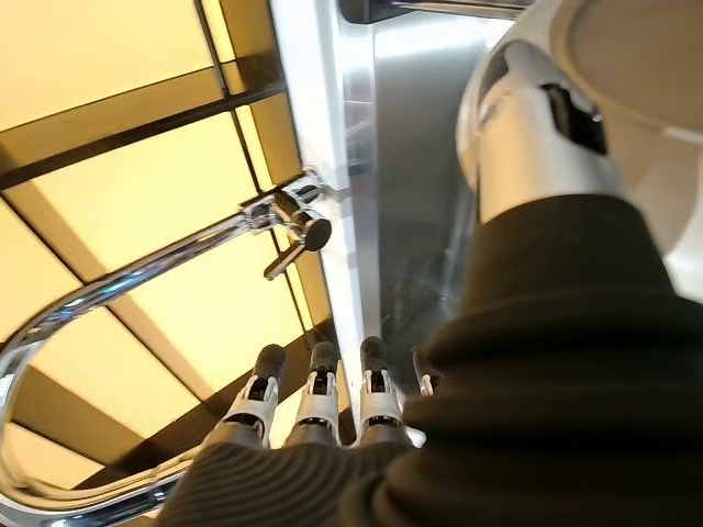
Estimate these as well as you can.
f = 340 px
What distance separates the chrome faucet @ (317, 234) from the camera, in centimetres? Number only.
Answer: 37.7
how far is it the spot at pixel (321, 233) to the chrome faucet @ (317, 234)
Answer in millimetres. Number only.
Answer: 6
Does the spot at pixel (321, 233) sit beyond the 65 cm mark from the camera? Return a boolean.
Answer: False
